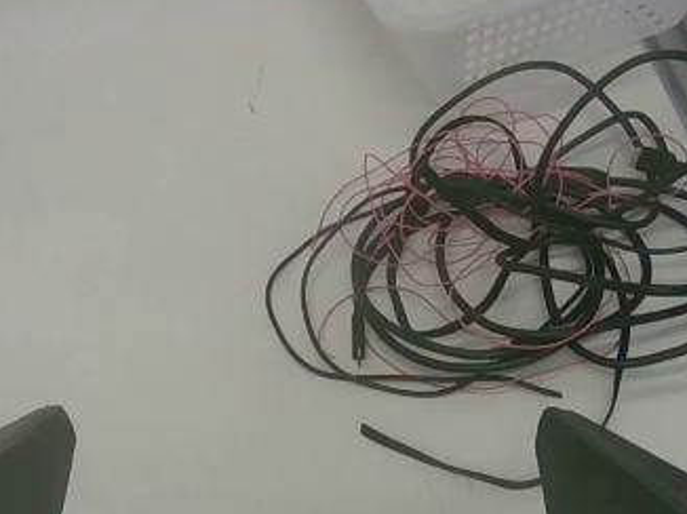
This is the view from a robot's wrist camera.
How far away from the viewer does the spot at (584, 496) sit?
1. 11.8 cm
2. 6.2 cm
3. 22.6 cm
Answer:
1
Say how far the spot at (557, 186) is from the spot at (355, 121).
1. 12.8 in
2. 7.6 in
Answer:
2
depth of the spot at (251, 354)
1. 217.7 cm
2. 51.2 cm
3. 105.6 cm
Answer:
2
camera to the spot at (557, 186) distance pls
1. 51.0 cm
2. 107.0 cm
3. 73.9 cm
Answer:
1
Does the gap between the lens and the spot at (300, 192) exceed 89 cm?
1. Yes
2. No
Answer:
2
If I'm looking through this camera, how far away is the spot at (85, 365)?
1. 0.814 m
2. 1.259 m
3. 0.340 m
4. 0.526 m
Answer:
4
